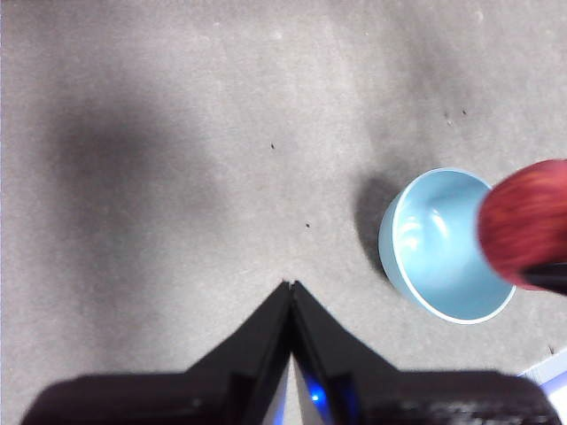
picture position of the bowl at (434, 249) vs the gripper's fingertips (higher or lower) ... Higher.
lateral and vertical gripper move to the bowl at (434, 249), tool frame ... Right 131 millimetres, down 90 millimetres.
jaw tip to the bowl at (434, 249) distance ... 280 millimetres.
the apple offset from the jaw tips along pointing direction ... 92 millimetres.
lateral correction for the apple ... Right.
